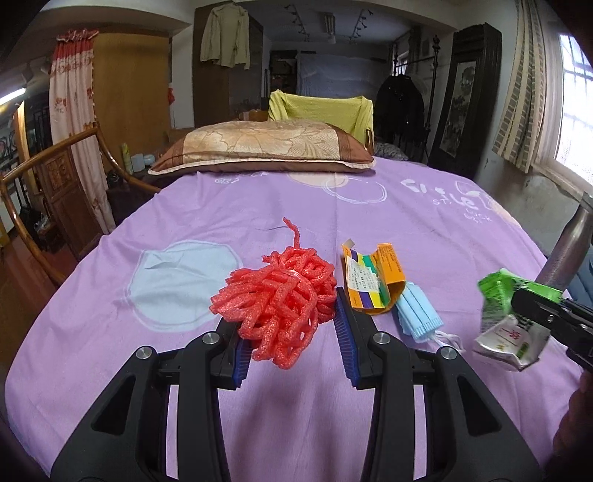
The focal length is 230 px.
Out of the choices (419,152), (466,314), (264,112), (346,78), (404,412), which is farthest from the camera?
(346,78)

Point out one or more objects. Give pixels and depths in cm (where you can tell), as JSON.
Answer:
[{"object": "blue mask", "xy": [419, 312], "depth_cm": 19.0}, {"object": "purple bedsheet", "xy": [259, 230], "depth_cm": 34.3}, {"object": "orange box", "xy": [371, 282], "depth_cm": 25.2}, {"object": "red foam net", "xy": [282, 297]}, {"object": "bed", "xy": [426, 237], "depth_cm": 34.6}]

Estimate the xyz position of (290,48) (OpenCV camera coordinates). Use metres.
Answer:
(-0.155, -4.073, 3.633)

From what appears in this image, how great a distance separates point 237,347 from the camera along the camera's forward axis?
74 mm

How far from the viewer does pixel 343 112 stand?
109.3 centimetres

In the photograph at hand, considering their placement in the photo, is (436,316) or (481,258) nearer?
(436,316)

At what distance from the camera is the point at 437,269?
11.10 inches

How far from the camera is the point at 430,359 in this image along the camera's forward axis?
65 mm

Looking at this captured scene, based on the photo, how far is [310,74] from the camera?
3919 millimetres

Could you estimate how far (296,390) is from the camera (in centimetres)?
15.9

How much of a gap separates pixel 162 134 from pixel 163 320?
2.437m

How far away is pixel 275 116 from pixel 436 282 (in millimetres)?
1126

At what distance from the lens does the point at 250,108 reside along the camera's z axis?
2438 millimetres

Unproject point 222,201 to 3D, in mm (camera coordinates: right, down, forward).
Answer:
(-142, -70, 416)

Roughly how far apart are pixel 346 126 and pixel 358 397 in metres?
1.253

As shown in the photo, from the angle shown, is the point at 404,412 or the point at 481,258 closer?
the point at 404,412

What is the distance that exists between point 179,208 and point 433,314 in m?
0.428

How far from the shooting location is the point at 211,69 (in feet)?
5.505
